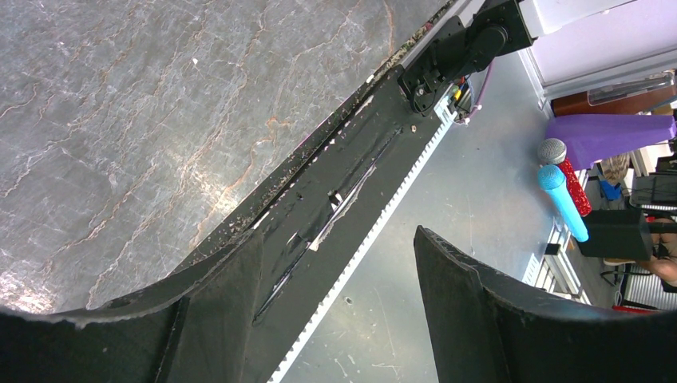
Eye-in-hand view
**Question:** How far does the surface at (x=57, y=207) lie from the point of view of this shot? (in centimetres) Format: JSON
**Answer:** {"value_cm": 24.8}

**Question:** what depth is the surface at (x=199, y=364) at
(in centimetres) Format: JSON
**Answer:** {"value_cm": 8.3}

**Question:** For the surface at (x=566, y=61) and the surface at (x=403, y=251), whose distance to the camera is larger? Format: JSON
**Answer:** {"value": "surface at (x=566, y=61)"}

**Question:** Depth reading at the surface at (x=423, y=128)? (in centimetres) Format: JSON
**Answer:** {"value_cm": 50.0}

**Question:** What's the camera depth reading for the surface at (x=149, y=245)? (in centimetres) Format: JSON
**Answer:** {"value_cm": 28.3}

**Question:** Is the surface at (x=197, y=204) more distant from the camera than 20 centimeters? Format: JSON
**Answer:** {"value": true}

